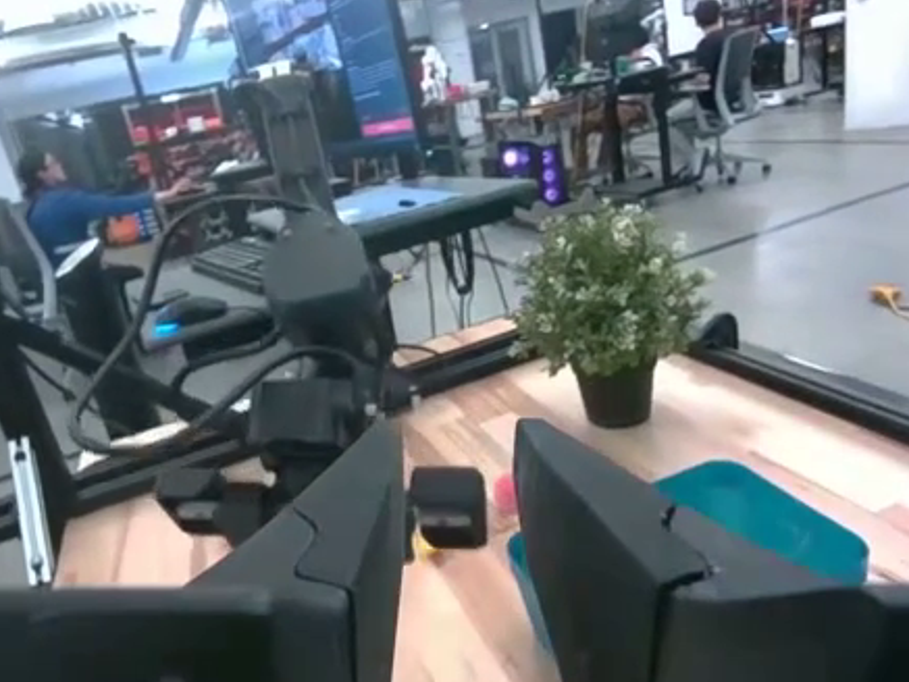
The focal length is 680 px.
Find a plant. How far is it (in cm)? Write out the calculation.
Pixel: (612, 302)
Endpoints: (526, 286), (697, 294)
Span in pixels = √((697 - 526)² + (294 - 286)²) = 171 px
True span ≈ 15.2 cm
Distance from the camera = focal length · true span / span in pixels = 680 · 15.2 / 171 = 60.4 cm
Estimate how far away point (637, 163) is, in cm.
550.4
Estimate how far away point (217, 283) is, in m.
1.373
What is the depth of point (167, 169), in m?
4.806
